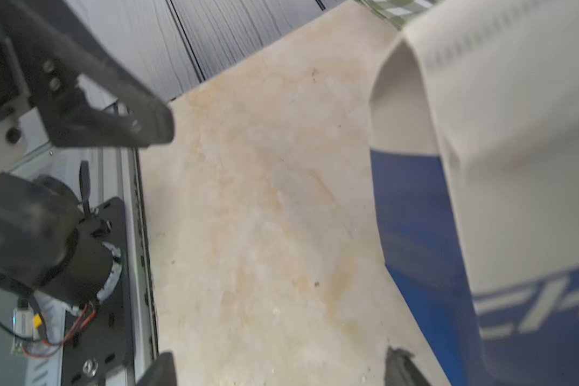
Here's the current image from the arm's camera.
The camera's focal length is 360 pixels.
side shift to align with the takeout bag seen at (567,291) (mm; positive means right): 83
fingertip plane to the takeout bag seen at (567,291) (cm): 1.6
